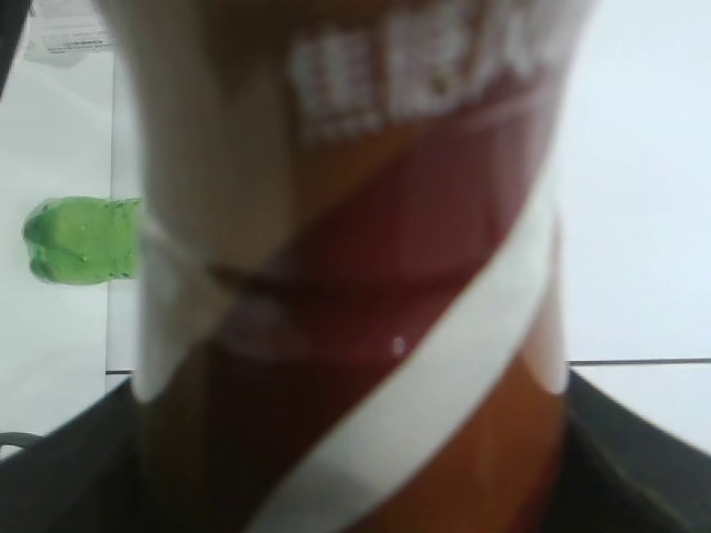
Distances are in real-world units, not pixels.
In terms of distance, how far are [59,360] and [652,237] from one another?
0.461 metres

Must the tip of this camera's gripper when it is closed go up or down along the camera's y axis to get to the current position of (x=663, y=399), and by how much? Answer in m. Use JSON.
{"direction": "down", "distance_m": 0.104}

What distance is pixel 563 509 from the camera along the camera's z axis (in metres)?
0.074

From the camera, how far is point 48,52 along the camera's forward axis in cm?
38.5

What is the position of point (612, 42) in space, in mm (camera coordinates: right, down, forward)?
(211, -169, 456)

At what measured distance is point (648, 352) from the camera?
1.502ft

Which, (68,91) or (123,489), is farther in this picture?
(68,91)

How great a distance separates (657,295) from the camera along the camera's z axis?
456 mm

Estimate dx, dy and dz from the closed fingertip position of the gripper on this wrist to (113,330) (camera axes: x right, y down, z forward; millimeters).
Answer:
(-193, 41, 315)

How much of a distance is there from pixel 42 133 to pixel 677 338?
1.677 feet

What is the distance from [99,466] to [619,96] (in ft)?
1.596

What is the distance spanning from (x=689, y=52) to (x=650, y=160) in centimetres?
9.6

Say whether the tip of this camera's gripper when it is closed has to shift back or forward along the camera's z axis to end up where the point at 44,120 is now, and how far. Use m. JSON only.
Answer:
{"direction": "forward", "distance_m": 0.260}

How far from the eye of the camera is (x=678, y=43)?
17.96 inches

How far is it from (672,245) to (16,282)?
19.16 inches

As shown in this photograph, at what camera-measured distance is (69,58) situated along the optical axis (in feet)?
1.342

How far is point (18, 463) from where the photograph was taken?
0.070 metres

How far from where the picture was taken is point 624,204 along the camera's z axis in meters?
0.459

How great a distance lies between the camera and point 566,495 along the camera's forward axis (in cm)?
7.3

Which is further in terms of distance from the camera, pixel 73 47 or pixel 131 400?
pixel 73 47

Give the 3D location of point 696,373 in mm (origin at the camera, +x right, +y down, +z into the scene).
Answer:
(279, 105, 454)

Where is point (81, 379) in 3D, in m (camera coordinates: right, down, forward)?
(-0.198, 0.095, 0.393)

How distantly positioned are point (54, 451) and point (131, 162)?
0.443 meters

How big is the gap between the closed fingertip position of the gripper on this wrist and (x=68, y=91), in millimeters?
385

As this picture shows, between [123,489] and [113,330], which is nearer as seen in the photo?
[123,489]
